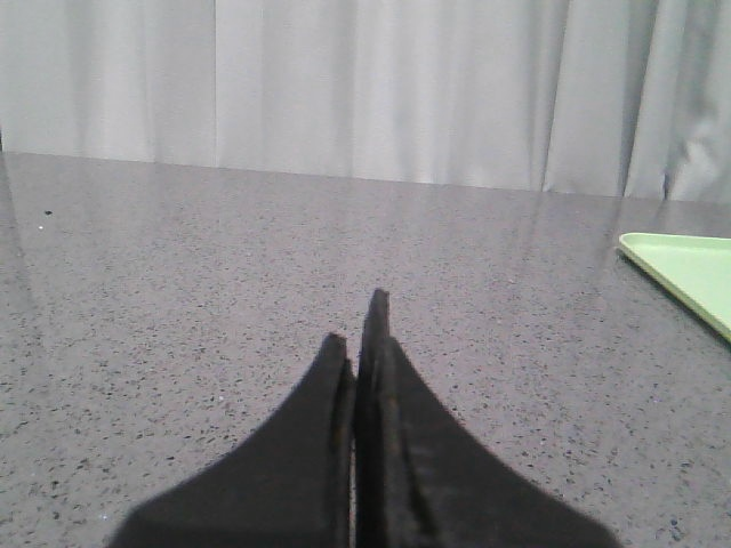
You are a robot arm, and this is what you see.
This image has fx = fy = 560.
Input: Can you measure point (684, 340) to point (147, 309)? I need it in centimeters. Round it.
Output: 35
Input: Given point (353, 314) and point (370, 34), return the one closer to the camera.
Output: point (353, 314)
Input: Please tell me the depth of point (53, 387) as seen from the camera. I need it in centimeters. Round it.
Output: 27
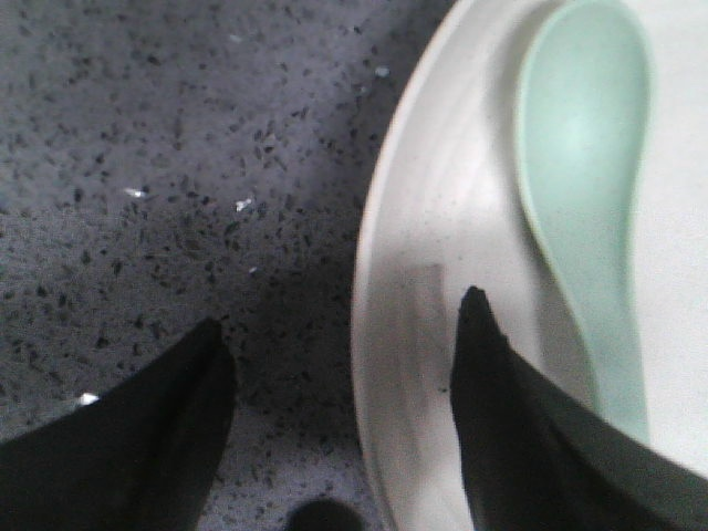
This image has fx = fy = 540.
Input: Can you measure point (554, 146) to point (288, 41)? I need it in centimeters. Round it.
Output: 7
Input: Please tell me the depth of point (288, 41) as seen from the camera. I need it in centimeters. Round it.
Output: 14
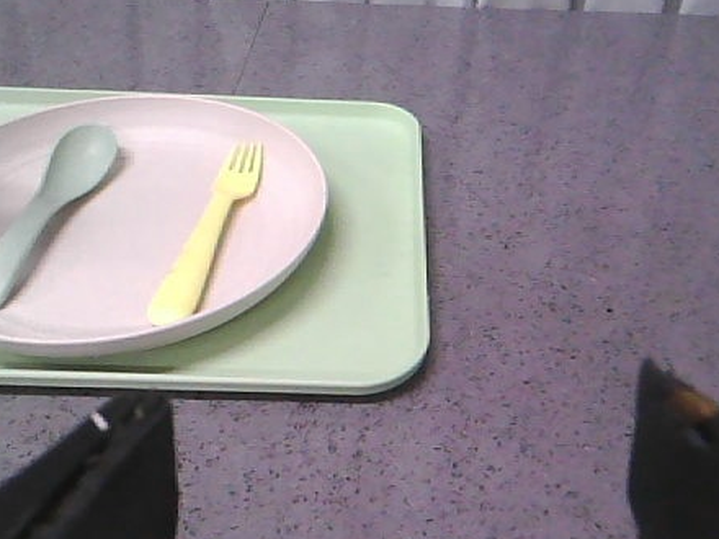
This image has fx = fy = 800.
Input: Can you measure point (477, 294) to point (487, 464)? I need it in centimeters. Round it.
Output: 11
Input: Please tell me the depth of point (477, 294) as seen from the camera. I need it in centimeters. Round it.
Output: 43
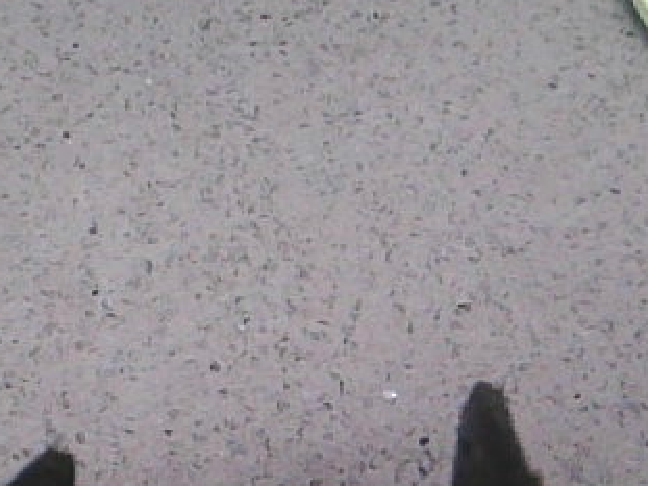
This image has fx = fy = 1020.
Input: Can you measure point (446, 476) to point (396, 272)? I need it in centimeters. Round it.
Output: 6
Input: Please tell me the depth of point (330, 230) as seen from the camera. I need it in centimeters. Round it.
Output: 30
